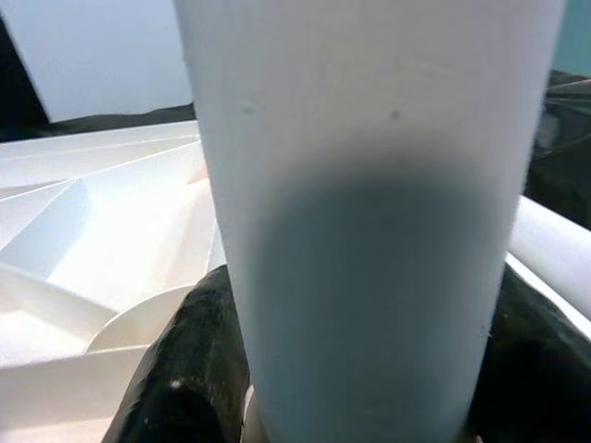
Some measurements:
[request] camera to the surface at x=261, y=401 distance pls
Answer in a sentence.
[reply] The distance between the lens and the surface at x=261, y=401 is 6.4 centimeters.
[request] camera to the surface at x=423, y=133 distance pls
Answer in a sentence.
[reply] The distance between the lens and the surface at x=423, y=133 is 4.6 centimeters.
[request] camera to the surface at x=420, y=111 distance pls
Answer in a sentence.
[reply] The distance between the lens and the surface at x=420, y=111 is 4.5 centimeters.
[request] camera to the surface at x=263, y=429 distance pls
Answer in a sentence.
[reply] The distance between the lens and the surface at x=263, y=429 is 6.7 centimeters.
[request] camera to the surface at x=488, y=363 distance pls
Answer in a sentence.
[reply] The distance between the lens and the surface at x=488, y=363 is 6.1 centimeters.
